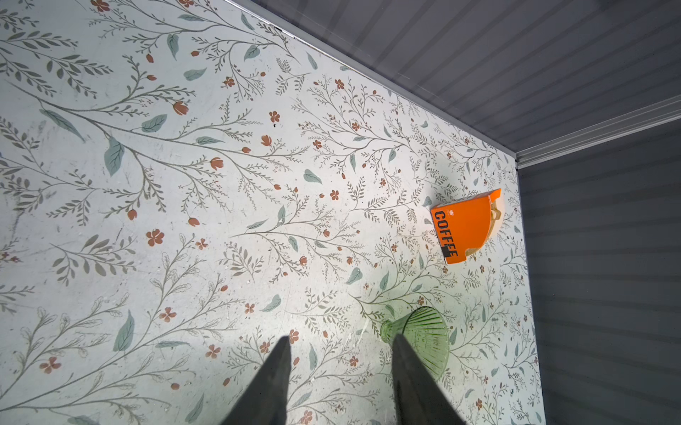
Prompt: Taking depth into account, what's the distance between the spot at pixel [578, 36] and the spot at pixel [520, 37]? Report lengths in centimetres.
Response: 9.3 cm

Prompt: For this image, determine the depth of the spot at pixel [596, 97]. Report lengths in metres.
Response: 0.539 m

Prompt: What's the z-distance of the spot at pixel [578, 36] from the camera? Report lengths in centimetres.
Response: 41.2 cm

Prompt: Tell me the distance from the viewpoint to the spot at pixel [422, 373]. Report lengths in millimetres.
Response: 73 mm

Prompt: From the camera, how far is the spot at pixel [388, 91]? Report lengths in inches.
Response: 19.4 in

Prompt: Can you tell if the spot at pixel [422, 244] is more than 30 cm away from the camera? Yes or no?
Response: Yes

